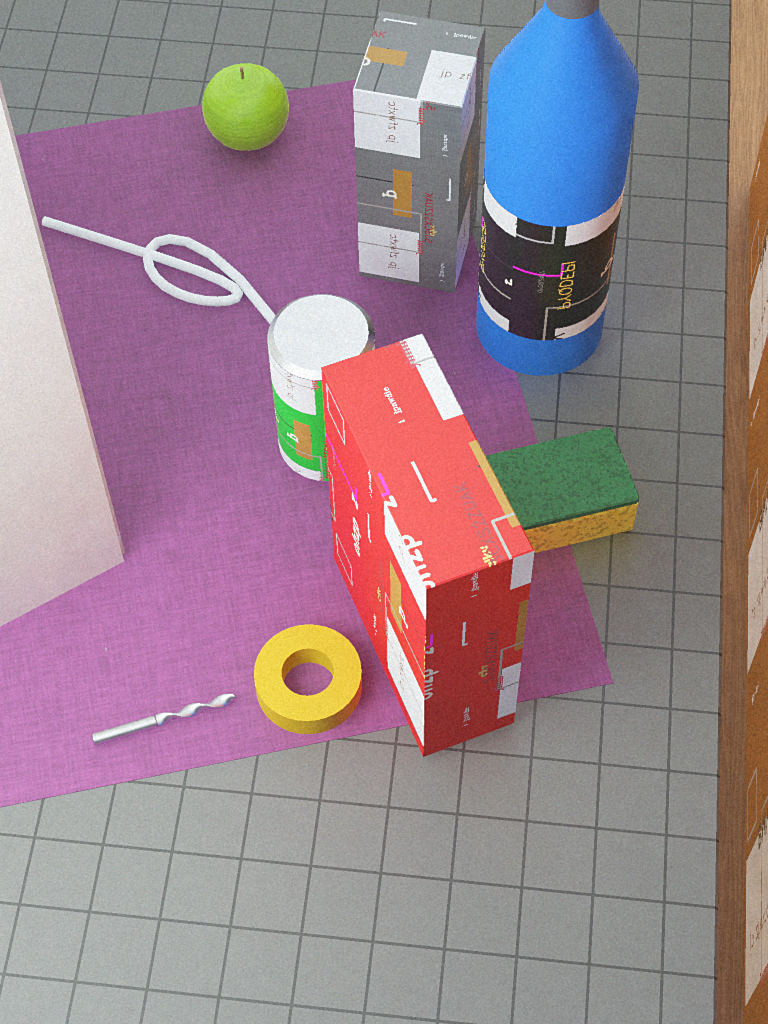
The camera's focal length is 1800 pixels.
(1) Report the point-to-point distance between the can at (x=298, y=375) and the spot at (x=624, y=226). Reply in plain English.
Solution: Best guess: 33.4 cm.
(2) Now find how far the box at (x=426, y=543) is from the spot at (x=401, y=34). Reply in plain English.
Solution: That's roughly 39.2 cm.
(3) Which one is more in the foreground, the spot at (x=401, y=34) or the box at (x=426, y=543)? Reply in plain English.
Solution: The box at (x=426, y=543), it seems.
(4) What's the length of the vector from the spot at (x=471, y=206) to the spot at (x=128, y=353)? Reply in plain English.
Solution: Best guess: 26.1 cm.
